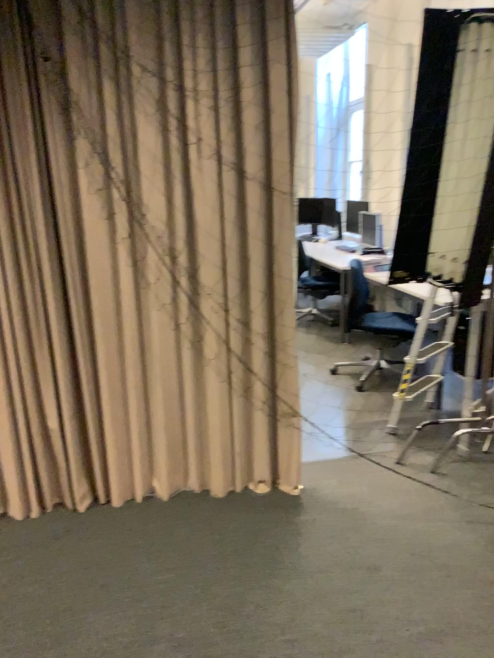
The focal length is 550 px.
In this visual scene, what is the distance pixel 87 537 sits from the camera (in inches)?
96.0

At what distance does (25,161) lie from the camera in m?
2.27

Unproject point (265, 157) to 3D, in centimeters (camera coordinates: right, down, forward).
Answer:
(9, -74, 244)

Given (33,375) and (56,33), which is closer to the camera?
(56,33)

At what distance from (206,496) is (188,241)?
4.18 ft

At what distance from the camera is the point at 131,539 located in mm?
2412

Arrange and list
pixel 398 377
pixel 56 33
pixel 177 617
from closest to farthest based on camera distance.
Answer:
pixel 177 617
pixel 56 33
pixel 398 377

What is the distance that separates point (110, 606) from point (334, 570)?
2.86 feet

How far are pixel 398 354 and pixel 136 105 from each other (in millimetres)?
2794

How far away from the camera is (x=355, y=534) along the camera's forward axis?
2395 millimetres

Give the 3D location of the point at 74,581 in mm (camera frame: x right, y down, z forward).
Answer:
(-680, 1030, 2174)

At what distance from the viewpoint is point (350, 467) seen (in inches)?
116

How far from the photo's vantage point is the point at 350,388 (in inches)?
158

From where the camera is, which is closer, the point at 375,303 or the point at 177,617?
the point at 177,617

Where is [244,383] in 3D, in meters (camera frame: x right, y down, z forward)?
(-0.01, 0.30, 2.69)

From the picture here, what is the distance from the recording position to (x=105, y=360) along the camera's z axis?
254cm

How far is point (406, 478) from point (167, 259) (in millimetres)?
1644

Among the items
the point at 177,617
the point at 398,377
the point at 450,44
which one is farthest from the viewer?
the point at 398,377

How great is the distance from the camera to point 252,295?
259cm

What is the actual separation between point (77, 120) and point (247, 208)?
80 cm

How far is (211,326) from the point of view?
8.48 ft

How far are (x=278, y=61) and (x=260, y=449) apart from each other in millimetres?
1791
